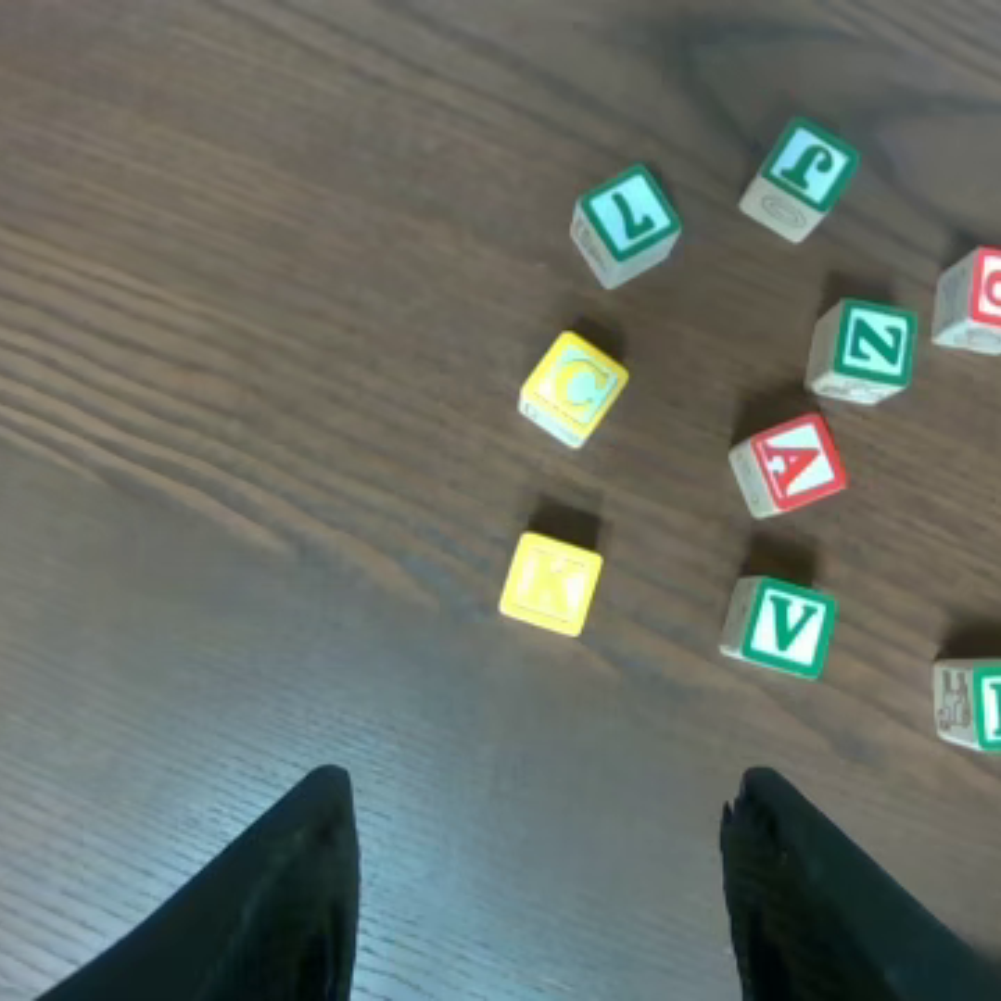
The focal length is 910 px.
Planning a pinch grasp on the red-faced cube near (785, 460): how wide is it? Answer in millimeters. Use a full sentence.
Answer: The width of the red-faced cube near (785, 460) is 36 millimeters.
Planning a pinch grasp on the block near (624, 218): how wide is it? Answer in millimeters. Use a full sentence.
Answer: The width of the block near (624, 218) is 38 millimeters.
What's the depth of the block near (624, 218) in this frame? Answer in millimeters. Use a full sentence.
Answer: Looking through the camera, the block near (624, 218) is about 335 millimeters away.
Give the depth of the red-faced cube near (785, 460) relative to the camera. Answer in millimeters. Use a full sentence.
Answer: The camera sees the red-faced cube near (785, 460) at a depth of 329 millimeters.
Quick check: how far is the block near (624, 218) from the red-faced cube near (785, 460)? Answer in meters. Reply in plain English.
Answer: Straight-line distance, the block near (624, 218) to the red-faced cube near (785, 460): 0.107 meters.
